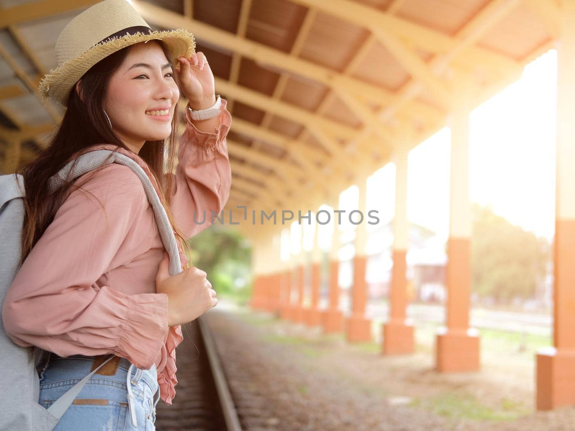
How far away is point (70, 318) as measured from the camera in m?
0.95

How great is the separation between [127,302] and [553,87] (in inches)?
264

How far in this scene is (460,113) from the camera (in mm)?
8958

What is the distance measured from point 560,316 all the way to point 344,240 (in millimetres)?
27008

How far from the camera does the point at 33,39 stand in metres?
8.87

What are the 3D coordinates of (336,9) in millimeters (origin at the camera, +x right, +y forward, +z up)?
(676, 8019, 2845)

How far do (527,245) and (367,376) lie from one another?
12608 mm

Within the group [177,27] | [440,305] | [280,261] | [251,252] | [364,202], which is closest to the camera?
[177,27]

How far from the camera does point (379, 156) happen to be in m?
14.1

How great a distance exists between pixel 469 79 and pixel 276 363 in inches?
224

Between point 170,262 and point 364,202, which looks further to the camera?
point 364,202

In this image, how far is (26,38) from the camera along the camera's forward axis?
28.7 ft

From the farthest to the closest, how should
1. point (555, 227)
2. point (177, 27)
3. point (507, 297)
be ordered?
point (507, 297), point (177, 27), point (555, 227)

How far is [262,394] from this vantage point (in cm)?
715

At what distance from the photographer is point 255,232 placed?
33992mm

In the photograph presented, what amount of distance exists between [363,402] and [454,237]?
3.34 m

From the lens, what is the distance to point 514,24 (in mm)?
7431

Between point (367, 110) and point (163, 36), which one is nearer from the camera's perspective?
point (163, 36)

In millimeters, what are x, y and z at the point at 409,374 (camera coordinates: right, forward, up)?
(1892, 9024, -2477)

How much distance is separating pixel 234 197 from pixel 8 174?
1032 inches

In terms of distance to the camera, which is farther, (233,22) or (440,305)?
(440,305)

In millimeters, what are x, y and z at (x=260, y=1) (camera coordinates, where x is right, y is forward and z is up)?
(-440, 9264, 3425)

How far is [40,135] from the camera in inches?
538
